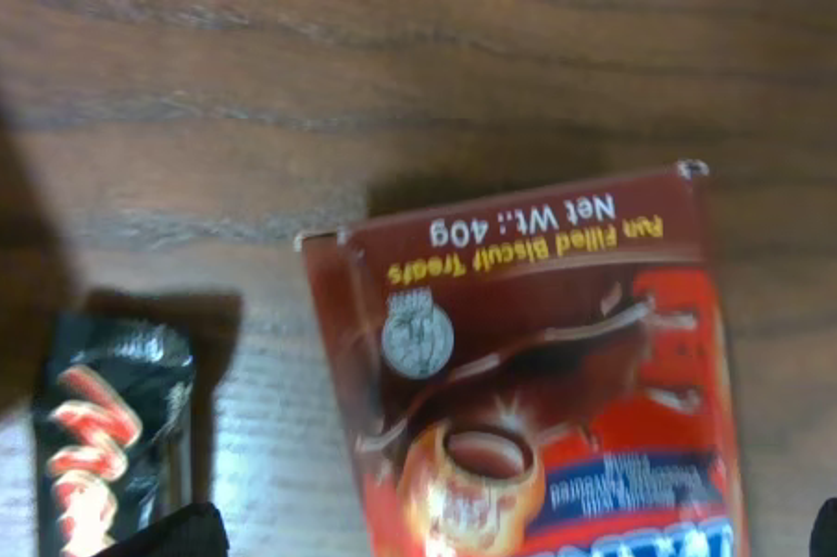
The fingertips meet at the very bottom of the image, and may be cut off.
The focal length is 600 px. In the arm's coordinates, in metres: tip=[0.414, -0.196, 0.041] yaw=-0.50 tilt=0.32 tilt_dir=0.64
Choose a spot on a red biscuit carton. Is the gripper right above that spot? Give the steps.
Red biscuit carton: at (521, 317)
Where the gripper would land: (502, 528)
Error right in the image: about 0.003 m
Error up in the image: about 0.037 m
Image right, in the arm's axes = (cos(yaw), sin(yaw)) = (cos(-0.50), sin(-0.50)) = (0.878, -0.479)
Image up, in the arm's axes = (-sin(yaw), cos(yaw)) = (0.479, 0.878)
Move = error right * image right + error up * image up = 0.003 * (0.878, -0.479) + 0.037 * (0.479, 0.878) = (0.020, 0.031) m
Target = tip + move = (0.414, -0.196) + (0.020, 0.031) = (0.434, -0.165) m
Length of the move = sqrt(0.020^2 + 0.031^2) = 0.037 m
Lined up (within 0.02 m)? 0.037 >= 0.02, so no
